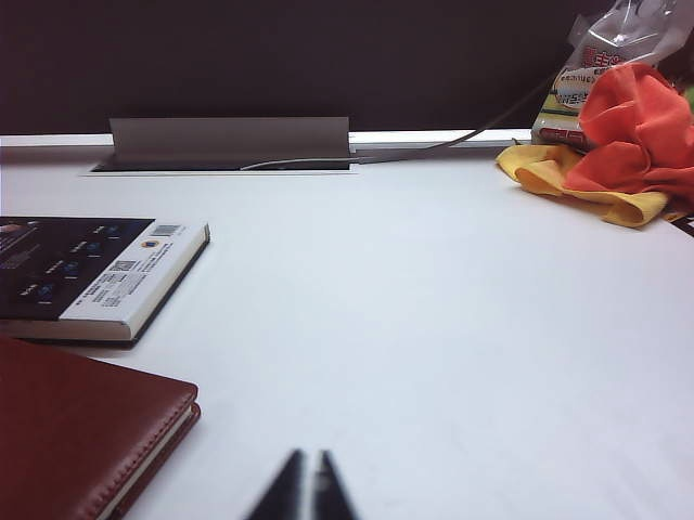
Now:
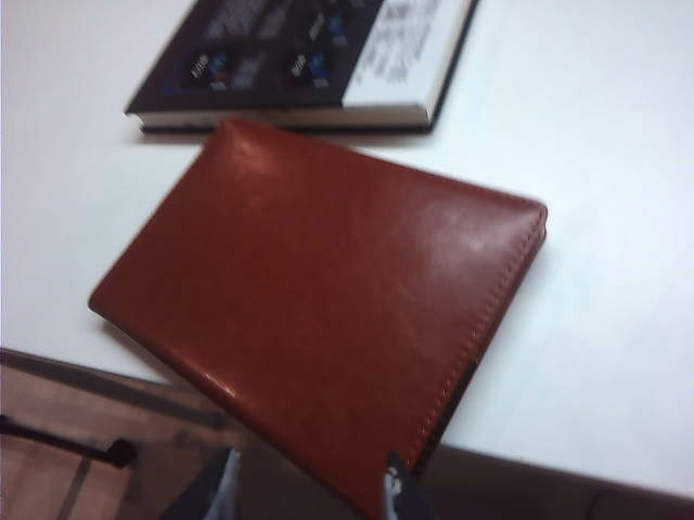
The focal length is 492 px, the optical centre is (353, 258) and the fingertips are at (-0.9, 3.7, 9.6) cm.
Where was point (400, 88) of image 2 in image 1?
[110, 310]
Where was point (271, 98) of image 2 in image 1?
out of view
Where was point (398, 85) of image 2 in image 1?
[109, 308]
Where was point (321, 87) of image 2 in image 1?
[44, 305]
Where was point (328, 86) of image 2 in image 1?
[50, 305]
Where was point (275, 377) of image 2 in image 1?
out of view
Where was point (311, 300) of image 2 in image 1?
out of view
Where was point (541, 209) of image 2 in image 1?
[193, 389]
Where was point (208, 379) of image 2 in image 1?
out of view
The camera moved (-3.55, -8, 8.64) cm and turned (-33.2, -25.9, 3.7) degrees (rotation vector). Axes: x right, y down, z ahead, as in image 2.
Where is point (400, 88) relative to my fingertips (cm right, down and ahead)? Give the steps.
Match in image 1: (110, 310)
Lens distortion: small
Without the rotation = (110, 310) rotated by (33.2, 25.9, -3.7) degrees = (338, 21)
Disparity in y = 21 − 88 = -67 px
Pixels from centre = 21 − 258 = -237 px
Depth = (focal length × move down − pixels from centre × move ahead) / disparity = (492 × (-8) − (-237) × 8.64) / (-67) = (-3936 − (-2047.68)) / (-67) = -1888.32 / (-67) = 28.2 cm
Right of the camera = (x − centre x) × depth / focal length = (400 − 353) × 28.2 / 492 = 2.7 cm
Down from the camera = (y − centre y) × depth / focal length = (88 − 258) × 28.2 / 492 = -9.7 cm
From the fingertips = (right, down, depth) − fingertips = (2.7, -9.7, 28.2) − (-0.9, 3.7, 9.6) = (3.6, -13.4, 18.6) cm
Between the fingers? no
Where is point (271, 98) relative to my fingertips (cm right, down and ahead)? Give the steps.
Match in image 1: out of view, so can't triangulate
Estimated depth ≈ 31.7 cm
Right of the camera = (x − centre x) × depth / focal length = (271 − 353) × 31.7 / 492 = -5.3 cm
Down from the camera = (y − centre y) × depth / focal length = (98 − 258) × 31.7 / 492 = -10.3 cm
From the fingertips = (right, down, depth) − fingertips = (-5.3, -10.3, 31.7) − (-0.9, 3.7, 9.6) = (-4.4, -14.0, 22.1) cm
Between the fingers? no
